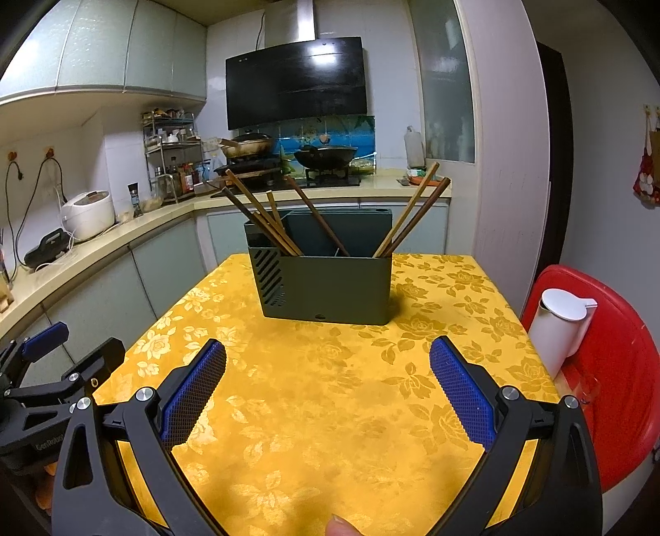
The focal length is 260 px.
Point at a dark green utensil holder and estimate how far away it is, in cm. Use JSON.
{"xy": [321, 285], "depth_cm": 36.5}
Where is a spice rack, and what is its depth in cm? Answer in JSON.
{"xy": [163, 185], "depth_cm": 118.2}
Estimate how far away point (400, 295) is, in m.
0.45
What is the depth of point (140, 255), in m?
0.78
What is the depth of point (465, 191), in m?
0.78
